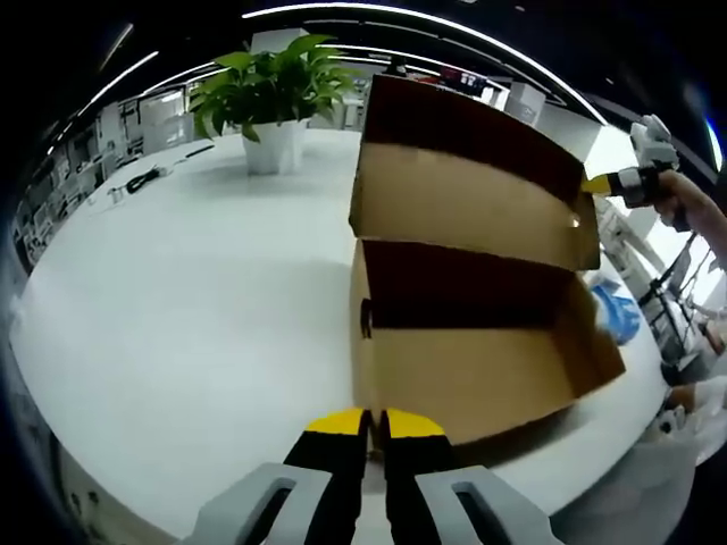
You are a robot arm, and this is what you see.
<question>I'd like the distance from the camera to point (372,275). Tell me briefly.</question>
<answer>About 20.5 cm from the camera.</answer>
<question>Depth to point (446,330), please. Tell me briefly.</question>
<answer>About 23.0 cm from the camera.</answer>
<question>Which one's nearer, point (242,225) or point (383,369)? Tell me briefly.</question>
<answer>Point (383,369), by the look of it.</answer>
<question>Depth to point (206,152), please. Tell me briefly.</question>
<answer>53.8 cm from the camera.</answer>
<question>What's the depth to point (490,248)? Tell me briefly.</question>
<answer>Roughly 22.8 cm from the viewpoint.</answer>
